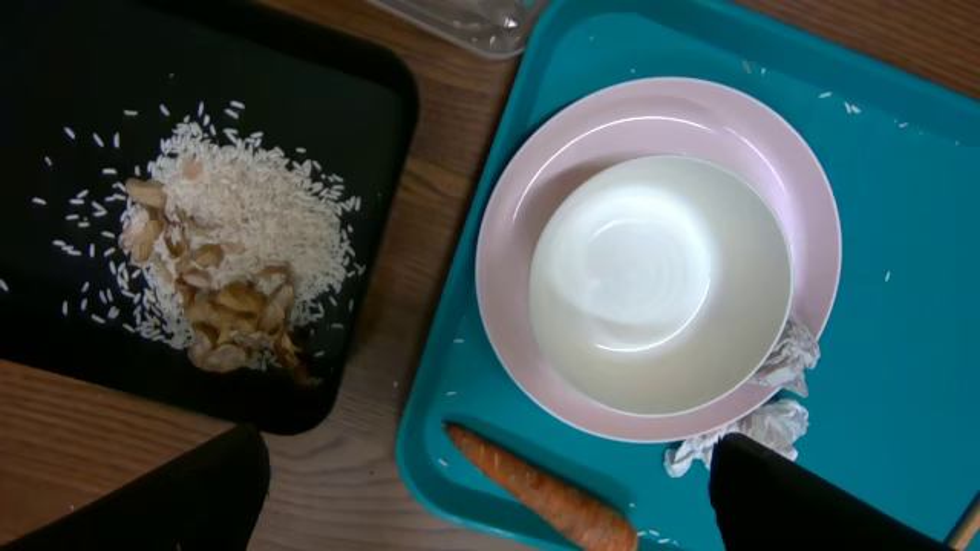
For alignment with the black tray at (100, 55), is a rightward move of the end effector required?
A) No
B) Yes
A) No
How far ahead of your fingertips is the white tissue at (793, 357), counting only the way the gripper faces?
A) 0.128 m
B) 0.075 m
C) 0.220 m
A) 0.128 m
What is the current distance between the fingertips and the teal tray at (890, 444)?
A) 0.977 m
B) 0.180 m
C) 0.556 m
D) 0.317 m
D) 0.317 m
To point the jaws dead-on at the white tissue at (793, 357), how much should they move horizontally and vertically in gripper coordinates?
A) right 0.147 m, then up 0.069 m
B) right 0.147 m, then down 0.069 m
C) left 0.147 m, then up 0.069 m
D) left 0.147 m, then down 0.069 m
B) right 0.147 m, then down 0.069 m
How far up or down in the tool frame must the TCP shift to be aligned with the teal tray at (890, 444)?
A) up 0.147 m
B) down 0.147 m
B) down 0.147 m
